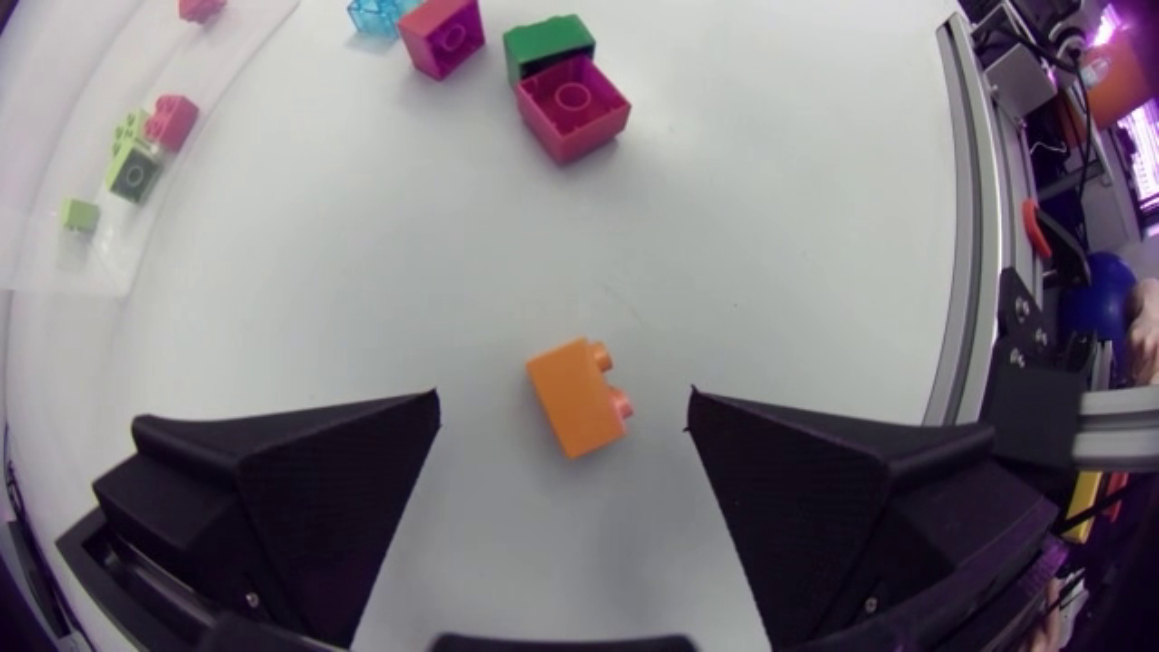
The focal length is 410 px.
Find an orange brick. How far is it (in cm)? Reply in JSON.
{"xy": [580, 397], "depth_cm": 11.5}
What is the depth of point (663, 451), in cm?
14.2
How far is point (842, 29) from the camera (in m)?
0.182
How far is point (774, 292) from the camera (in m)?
0.153
